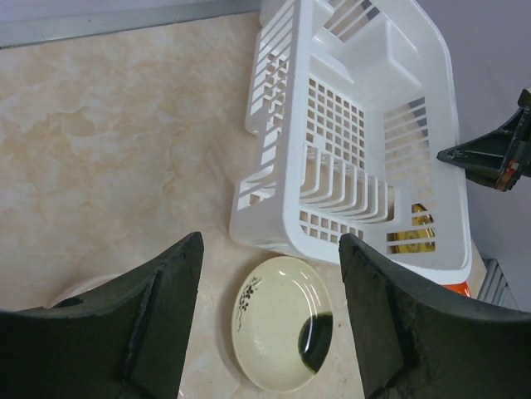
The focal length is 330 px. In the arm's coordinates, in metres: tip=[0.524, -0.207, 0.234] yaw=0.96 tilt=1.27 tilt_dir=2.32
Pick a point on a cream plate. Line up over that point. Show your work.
Cream plate: pixel (283, 323)
Where the gripper would land: (156, 279)
Gap right in the image ≈ 0.158 m
Gap up in the image ≈ -0.042 m
Image right, in the arm's axes = (cos(yaw), sin(yaw)) = (cos(0.96), sin(0.96)) = (0.574, 0.819)
Image up, in the arm's axes = (-sin(yaw), cos(yaw)) = (-0.819, 0.574)
Move = gap right * image right + gap up * image up = 0.158 * (0.574, 0.819) + (-0.042) * (-0.819, 0.574) = (0.125, 0.105) m
New position = tip + move = (0.524, -0.207) + (0.125, 0.105) = (0.649, -0.102) m
Length of the move = sqrt(0.125^2 + 0.105^2) = 0.163 m
Lined up before the move (within 0.02 m)? 0.163 >= 0.02, so no
